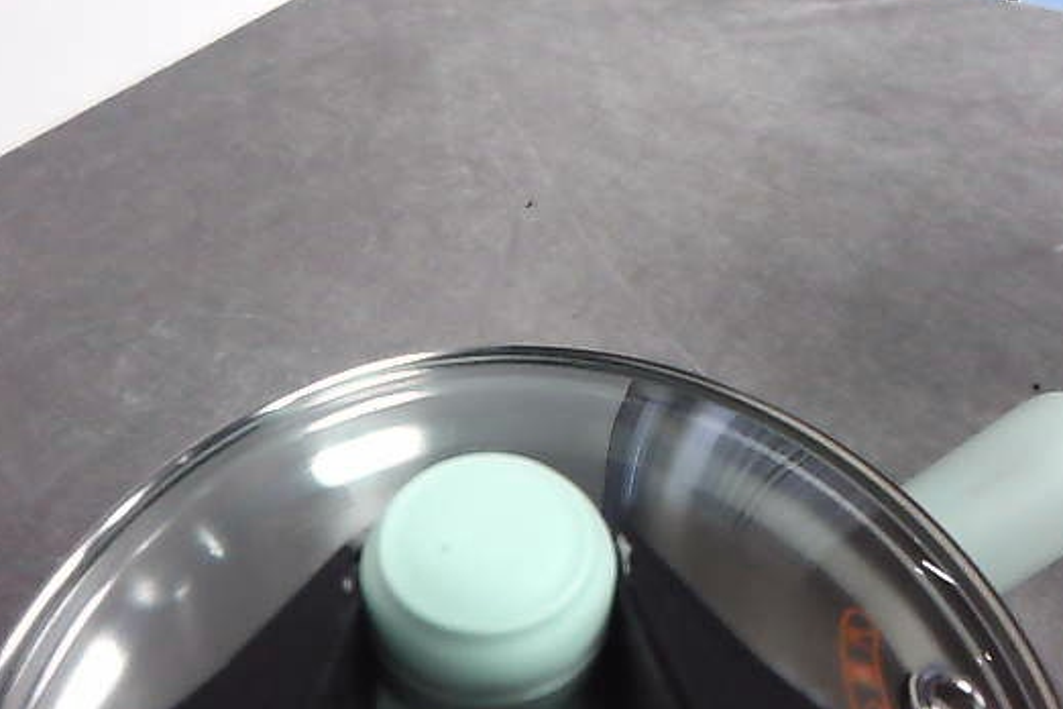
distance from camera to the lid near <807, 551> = 0.157m
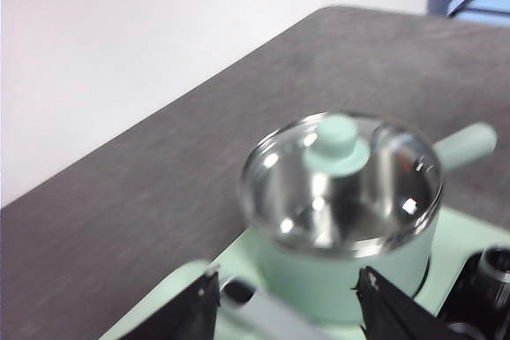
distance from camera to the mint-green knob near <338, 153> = 0.291m
